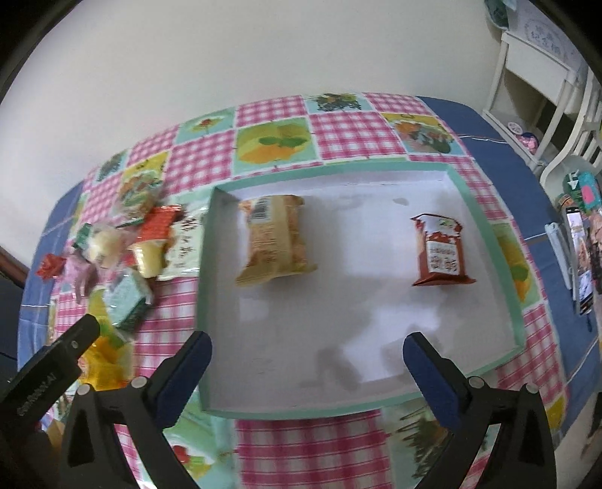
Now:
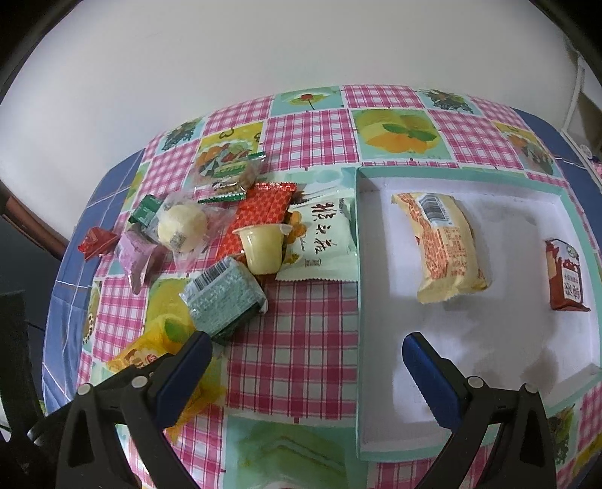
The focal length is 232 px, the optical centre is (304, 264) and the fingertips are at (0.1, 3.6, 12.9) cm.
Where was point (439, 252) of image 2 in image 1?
[251, 245]
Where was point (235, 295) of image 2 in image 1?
[130, 294]
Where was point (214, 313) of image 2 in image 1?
[119, 310]
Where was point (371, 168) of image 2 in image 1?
[233, 182]
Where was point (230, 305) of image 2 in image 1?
[128, 302]
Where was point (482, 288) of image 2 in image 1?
[310, 270]
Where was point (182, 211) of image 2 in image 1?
[102, 236]
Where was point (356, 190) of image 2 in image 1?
[212, 205]
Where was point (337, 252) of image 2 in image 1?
[194, 255]
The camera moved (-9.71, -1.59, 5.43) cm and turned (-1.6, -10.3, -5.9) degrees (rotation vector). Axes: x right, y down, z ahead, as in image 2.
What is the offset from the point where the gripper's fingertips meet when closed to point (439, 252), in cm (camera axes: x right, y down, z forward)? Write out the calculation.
Match in image 1: (251, 245)
Lens distortion: too large to triangulate
Estimated depth ≈ 13.5 cm
Right of the camera ≈ 8.9 cm
Down from the camera ≈ -0.8 cm
From the fingertips = (right, down, depth) − fingertips = (8.9, -0.8, 13.5) − (0.1, 3.6, 12.9) = (8.8, -4.4, 0.6) cm
If I closed now, would that point be between the fingertips? no
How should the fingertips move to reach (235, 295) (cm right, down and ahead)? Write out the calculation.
Match in image 1: (130, 294)
Lens distortion: too large to triangulate
Estimated depth ≈ 17.0 cm
Right of the camera ≈ -5.3 cm
Down from the camera ≈ 2.3 cm
From the fingertips = (right, down, depth) − fingertips = (-5.3, 2.3, 17.0) − (0.1, 3.6, 12.9) = (-5.4, -1.3, 4.1) cm
If I closed now, would that point be between the fingertips? no
